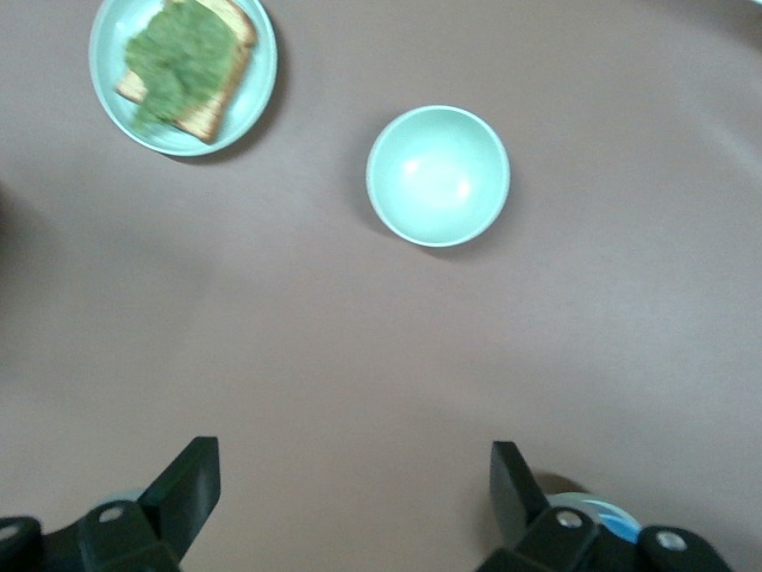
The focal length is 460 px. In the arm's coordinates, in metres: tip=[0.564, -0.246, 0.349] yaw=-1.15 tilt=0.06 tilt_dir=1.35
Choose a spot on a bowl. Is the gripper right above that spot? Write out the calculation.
Bowl: at (437, 175)
Where the gripper would land: (392, 331)
Gap right in the image ≈ 0.052 m
Gap up in the image ≈ 0.166 m
Image right, in the arm's axes = (cos(yaw), sin(yaw)) = (cos(-1.15), sin(-1.15)) = (0.408, -0.913)
Image up, in the arm's axes = (-sin(yaw), cos(yaw)) = (0.913, 0.408)
Move = gap right * image right + gap up * image up = 0.052 * (0.408, -0.913) + 0.166 * (0.913, 0.408) = (0.173, 0.020) m
New position = tip + move = (0.564, -0.246) + (0.173, 0.020) = (0.737, -0.226) m
Length of the move = sqrt(0.173^2 + 0.020^2) = 0.174 m
Lined up (within 0.02 m)? 0.174 >= 0.02, so no
